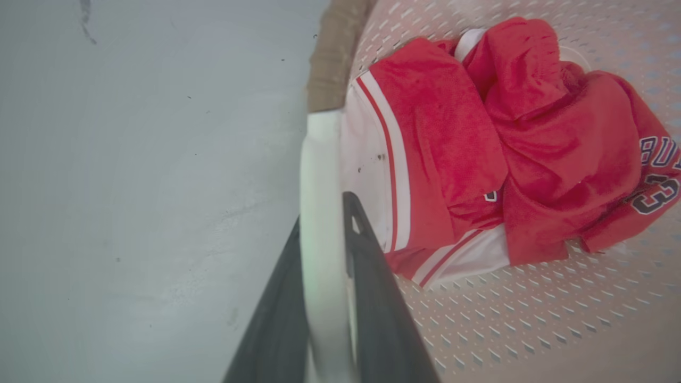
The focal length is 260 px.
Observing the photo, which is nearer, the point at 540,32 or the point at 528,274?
the point at 540,32

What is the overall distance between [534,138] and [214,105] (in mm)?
256

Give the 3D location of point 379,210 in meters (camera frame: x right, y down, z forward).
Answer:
(0.033, 0.022, 0.215)

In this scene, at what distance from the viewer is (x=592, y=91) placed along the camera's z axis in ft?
0.600

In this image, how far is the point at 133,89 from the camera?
0.714ft

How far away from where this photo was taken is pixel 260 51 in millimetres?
219

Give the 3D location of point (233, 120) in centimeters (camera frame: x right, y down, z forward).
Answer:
(-9.4, -5.6, 22.8)

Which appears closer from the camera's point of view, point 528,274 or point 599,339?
point 599,339

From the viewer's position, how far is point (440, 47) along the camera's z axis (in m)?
0.194

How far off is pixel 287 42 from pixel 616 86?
256 millimetres

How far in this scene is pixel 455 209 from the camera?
218 mm

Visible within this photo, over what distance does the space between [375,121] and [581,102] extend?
150mm

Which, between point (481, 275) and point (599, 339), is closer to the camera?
point (599, 339)

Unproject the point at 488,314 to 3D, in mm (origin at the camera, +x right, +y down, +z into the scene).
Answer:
(118, 104, 203)

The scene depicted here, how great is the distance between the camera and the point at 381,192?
21.4 centimetres

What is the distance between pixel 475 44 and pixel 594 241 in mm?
196

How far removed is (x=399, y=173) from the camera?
0.211 metres

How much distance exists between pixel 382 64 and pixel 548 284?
237 mm

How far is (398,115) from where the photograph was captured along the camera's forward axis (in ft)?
0.681

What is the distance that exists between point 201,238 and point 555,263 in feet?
1.081

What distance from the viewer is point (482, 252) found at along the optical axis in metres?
0.238
